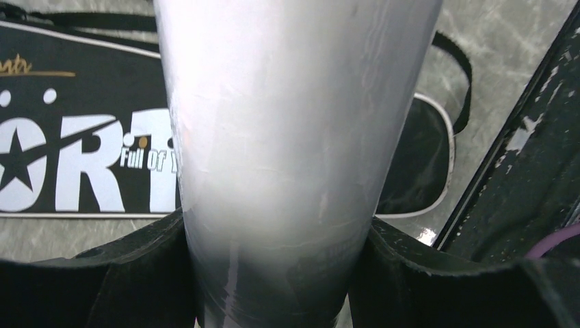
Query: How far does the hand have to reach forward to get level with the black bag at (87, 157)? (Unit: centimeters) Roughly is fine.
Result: about 12 cm
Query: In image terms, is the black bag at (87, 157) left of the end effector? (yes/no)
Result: yes
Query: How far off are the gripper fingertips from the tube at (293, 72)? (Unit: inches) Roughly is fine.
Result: about 4 in
